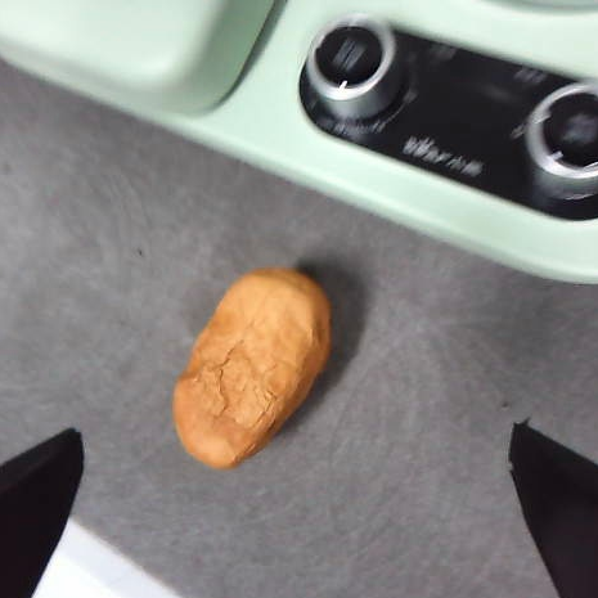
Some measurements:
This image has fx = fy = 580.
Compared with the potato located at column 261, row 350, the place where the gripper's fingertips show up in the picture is lower.
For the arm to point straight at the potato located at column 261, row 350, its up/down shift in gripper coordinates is 32 mm down.
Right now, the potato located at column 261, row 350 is 119 mm from the gripper tips.
